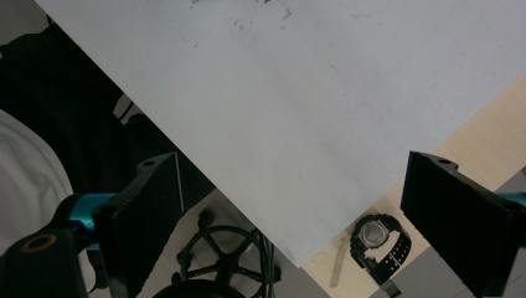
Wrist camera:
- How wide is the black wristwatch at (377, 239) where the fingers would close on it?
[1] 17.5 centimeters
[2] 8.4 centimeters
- 2
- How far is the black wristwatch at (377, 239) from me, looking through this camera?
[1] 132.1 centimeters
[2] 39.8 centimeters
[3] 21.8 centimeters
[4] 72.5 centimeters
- 2
